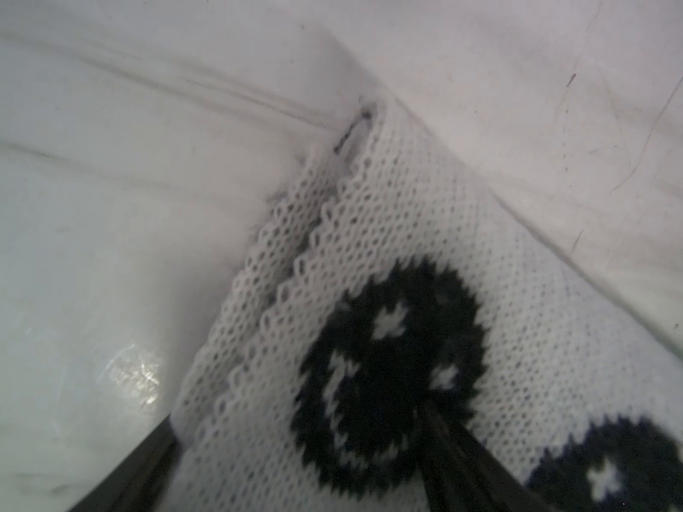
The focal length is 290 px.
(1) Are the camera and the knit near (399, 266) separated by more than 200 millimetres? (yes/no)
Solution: No
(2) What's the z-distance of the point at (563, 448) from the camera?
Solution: The camera is 9.6 centimetres from the point at (563, 448).
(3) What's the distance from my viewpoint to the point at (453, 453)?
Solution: Its depth is about 7.5 centimetres.
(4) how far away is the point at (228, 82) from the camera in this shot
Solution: Looks like 9.6 centimetres.
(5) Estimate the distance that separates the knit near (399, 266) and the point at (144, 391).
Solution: 9.4 centimetres or so.
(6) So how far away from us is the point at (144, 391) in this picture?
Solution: I'd estimate 9.4 centimetres.
